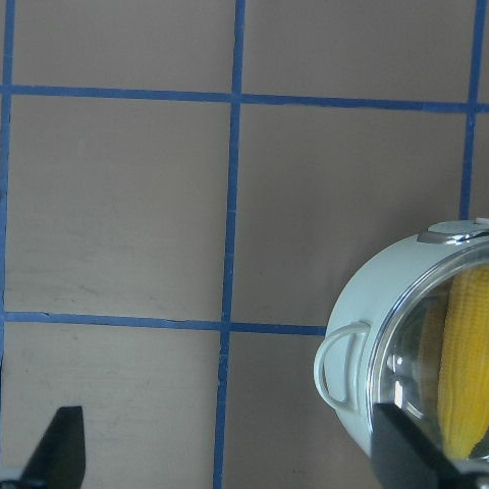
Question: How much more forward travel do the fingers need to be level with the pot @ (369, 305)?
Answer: ~9 in

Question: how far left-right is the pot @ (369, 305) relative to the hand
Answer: Right by 6 in

